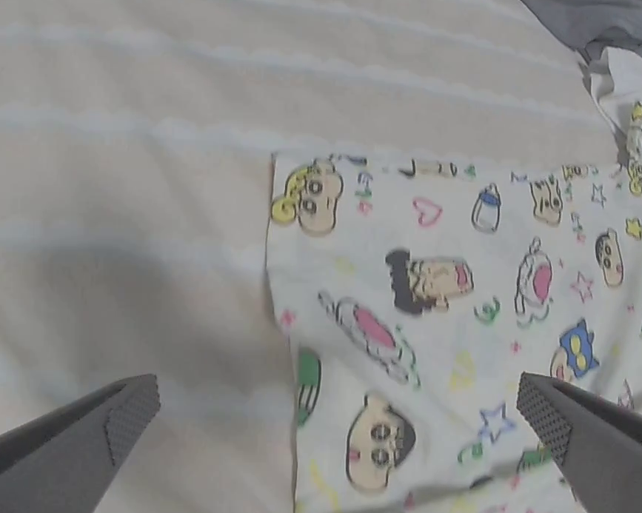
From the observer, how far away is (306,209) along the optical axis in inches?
8.93

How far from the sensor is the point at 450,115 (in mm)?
292

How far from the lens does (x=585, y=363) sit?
9.75 inches

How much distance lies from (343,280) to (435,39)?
0.857 ft

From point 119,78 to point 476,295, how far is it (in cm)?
28.1

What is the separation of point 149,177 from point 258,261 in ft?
0.268

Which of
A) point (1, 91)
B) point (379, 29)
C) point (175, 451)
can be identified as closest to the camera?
point (175, 451)

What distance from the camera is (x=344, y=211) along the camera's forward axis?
9.29 inches

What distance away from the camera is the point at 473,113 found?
300 mm

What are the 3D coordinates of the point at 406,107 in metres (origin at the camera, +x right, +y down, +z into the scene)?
(0.067, -0.115, 0.280)

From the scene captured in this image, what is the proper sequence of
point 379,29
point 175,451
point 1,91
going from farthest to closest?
point 379,29, point 1,91, point 175,451

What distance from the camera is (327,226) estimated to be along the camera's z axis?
0.755 feet

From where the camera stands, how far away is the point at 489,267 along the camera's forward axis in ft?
0.830

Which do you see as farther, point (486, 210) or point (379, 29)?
point (379, 29)

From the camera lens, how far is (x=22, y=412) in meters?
0.157

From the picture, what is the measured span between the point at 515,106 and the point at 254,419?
13.36 inches

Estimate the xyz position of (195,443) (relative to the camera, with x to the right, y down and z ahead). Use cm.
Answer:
(-6.0, 9.2, 17.7)

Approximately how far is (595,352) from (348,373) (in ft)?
0.662

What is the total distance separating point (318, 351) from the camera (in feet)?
0.651

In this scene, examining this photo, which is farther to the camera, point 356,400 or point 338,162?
point 338,162

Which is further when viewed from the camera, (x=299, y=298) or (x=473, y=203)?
(x=473, y=203)

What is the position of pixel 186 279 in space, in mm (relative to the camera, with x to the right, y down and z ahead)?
(-72, 13, 201)
